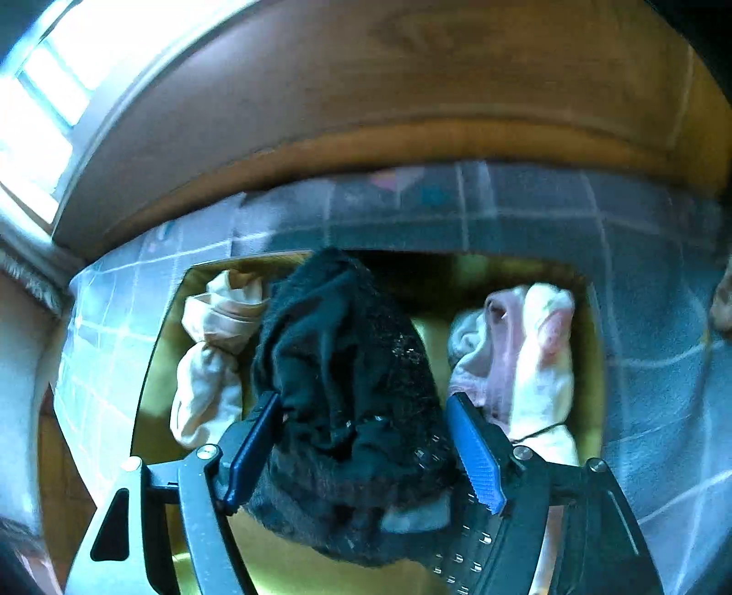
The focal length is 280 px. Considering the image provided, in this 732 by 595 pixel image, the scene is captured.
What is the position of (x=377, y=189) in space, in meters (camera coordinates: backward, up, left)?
(-0.213, 0.101, -0.010)

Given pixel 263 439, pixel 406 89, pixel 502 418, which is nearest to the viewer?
pixel 263 439

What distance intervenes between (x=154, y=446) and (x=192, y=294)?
0.448 ft

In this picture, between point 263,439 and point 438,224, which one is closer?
point 263,439

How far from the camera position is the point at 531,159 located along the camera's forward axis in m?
0.175

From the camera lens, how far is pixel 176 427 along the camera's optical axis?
0.170m

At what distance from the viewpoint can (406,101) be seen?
6.94 inches

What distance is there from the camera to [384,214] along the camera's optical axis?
0.204m

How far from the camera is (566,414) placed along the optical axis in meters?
0.107

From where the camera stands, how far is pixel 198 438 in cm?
16.9

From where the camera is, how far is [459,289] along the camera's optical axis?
161mm

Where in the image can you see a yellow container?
[155,366]

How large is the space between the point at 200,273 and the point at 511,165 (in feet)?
0.891

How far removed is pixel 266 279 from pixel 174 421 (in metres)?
0.135

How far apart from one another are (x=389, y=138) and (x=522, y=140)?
0.113 metres

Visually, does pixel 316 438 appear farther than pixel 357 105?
No

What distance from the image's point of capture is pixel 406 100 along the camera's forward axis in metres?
0.175

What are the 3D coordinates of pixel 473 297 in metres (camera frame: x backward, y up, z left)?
(-0.159, 0.011, -0.064)
